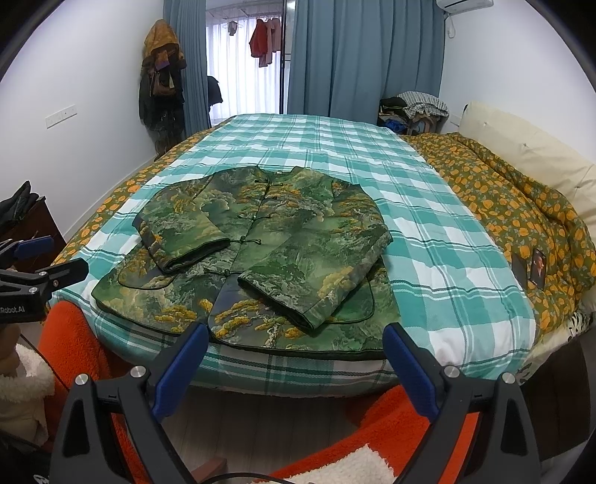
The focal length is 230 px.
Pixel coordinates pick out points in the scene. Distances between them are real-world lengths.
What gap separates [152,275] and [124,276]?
0.059 meters

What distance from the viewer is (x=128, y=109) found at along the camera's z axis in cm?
155.5

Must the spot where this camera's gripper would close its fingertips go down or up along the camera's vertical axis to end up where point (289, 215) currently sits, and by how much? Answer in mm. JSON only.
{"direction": "up", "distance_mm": 114}

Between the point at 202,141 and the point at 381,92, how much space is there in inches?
77.96

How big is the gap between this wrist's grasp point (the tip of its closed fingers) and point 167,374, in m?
0.078

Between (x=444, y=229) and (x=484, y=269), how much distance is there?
175mm

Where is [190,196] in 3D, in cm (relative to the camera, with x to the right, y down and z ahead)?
(-24.2, -13.9, 47.9)

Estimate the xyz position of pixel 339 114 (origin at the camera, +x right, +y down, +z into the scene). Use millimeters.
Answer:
(466, -1505, 2064)

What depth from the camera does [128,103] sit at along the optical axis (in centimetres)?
151.4

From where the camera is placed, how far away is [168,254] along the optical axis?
0.328 metres

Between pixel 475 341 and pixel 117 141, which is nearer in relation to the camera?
pixel 475 341

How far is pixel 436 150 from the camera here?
109.0 centimetres

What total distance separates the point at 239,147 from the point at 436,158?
3.479ft

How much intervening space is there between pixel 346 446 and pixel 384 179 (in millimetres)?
811

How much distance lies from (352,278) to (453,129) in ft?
7.439

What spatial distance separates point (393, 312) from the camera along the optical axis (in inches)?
11.26

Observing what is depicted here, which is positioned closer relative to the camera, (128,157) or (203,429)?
(203,429)

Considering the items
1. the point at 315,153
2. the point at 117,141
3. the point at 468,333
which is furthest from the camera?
the point at 117,141

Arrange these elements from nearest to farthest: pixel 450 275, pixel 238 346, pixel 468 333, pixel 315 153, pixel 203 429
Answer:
pixel 238 346, pixel 468 333, pixel 450 275, pixel 203 429, pixel 315 153

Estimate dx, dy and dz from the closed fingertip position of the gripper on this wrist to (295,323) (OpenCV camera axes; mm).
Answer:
(0, 47, 145)

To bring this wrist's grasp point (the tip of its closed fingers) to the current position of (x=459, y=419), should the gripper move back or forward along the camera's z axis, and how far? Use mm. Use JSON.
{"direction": "back", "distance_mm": 82}

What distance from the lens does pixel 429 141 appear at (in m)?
1.230

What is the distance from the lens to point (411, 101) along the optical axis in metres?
1.744

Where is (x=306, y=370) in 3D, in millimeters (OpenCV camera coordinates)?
(14, 145, 265)

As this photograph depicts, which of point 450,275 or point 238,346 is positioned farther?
point 450,275

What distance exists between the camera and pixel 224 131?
1169mm

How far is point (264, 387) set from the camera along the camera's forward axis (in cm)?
27.1
